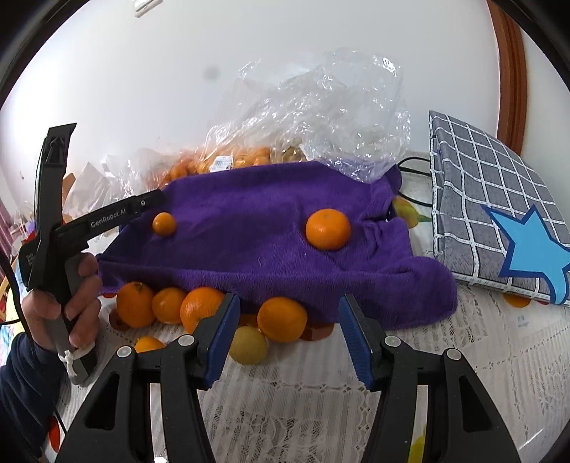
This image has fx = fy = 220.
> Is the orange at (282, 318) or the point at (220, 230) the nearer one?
the orange at (282, 318)
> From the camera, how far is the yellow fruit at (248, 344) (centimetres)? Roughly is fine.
12 cm
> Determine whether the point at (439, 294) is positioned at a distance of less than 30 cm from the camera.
yes
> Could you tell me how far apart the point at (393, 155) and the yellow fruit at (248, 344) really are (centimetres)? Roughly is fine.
25 cm
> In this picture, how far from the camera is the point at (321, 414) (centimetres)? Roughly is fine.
10 cm
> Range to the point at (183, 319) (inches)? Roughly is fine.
5 in
